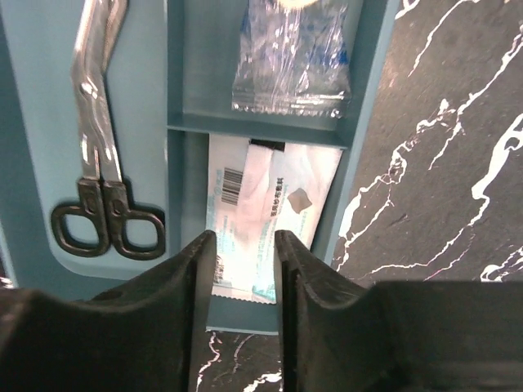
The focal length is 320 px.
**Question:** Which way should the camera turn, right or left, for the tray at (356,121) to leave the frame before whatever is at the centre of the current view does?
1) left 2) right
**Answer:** 1) left

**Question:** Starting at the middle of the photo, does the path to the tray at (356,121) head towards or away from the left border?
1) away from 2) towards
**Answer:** 1) away from

